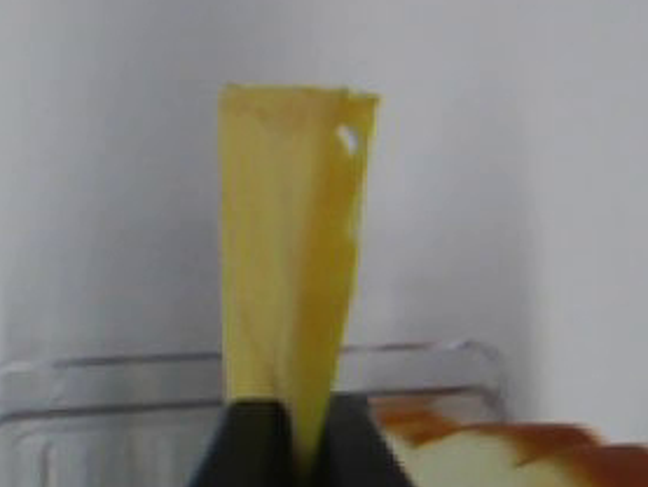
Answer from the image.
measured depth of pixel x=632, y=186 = 36.8 cm.
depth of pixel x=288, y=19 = 34.6 cm.
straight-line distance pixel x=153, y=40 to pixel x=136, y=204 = 4.9 cm.
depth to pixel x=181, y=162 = 33.6 cm.
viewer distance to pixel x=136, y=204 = 33.2 cm.
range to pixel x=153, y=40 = 33.6 cm.
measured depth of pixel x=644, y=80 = 37.2 cm.
